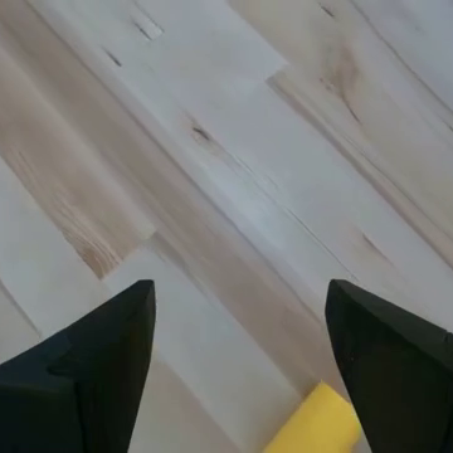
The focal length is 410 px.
Please state the horizontal and vertical adjustment that aligns the gripper's axis with the yellow block. Answer in a sentence. I'd say 4.4 cm right and 10.1 cm down.
What advance is still needed to bring the fingertips level with the yellow block? Tell me briefly. 5.2 cm ahead.
